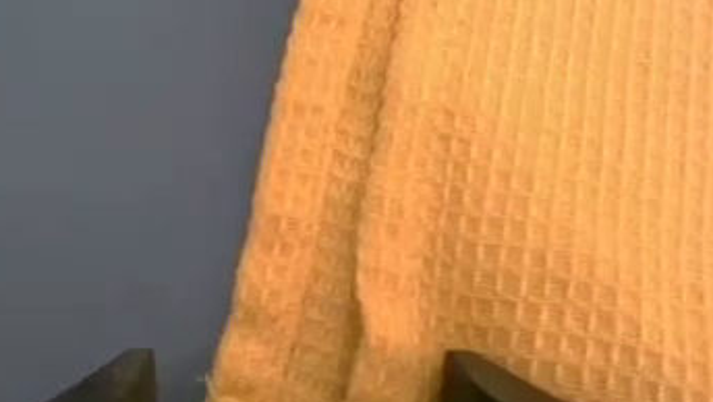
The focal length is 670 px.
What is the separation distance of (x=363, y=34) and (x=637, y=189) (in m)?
0.054

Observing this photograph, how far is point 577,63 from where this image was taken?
0.424ft

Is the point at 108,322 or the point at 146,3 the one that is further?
the point at 146,3

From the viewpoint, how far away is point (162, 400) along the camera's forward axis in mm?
105

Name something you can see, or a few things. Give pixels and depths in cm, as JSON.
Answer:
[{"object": "towel", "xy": [571, 154], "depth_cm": 12.1}]

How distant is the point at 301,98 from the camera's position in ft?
0.400

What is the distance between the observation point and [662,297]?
11.2 cm

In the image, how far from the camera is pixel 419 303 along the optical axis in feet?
0.360

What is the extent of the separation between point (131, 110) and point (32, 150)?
2.0cm

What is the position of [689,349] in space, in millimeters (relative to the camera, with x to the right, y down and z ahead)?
(49, 23, 109)

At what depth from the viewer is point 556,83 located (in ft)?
0.417

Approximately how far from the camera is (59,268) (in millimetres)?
111

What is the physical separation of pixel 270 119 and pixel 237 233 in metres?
0.023

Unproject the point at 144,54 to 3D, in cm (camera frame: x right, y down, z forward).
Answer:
(-4.2, -2.9, 12.8)

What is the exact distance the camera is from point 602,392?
10.5cm

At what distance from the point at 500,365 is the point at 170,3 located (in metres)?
0.092
